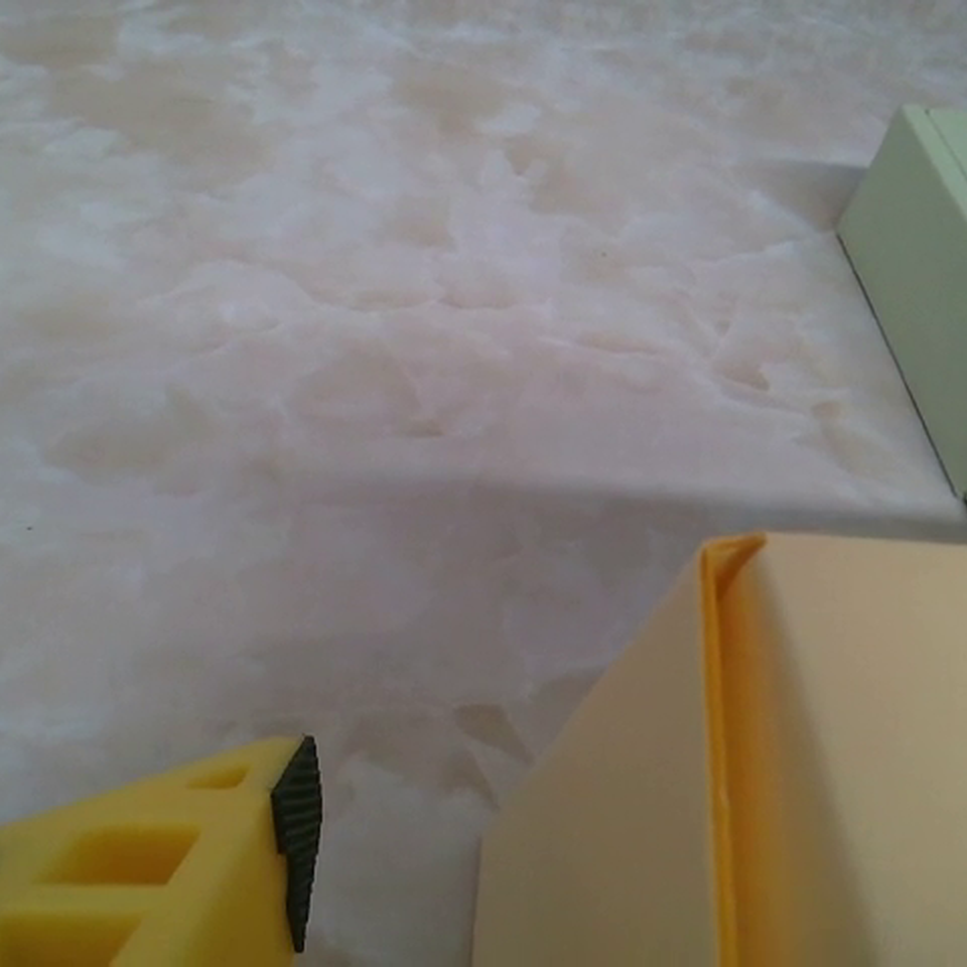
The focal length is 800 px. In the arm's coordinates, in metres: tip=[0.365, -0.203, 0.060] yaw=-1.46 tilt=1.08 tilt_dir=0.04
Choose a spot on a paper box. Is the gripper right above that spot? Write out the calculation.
Paper box: at (837, 760)
Where the gripper would land: (416, 861)
Offset right in the picture ≈ 0.019 m
Offset up in the picture ≈ -0.010 m (measured in the arm's xy plane; from this camera angle, the point appears above the landing spot)
Picture right, in the arm's axes = (cos(yaw), sin(yaw)) = (cos(-1.46), sin(-1.46)) = (0.111, -0.994)
Picture up, in the arm's axes = (-sin(yaw), cos(yaw)) = (0.994, 0.111)
Move = offset right * picture right + offset up * picture up = 0.019 * (0.111, -0.994) + (-0.010) * (0.994, 0.111) = (-0.008, -0.020) m
Target = tip + move = (0.365, -0.203) + (-0.008, -0.020) = (0.357, -0.223) m
Length of the move = sqrt((-0.008)^2 + (-0.020)^2) = 0.022 m
Lined up (within 0.02 m)? 0.022 >= 0.02, so no
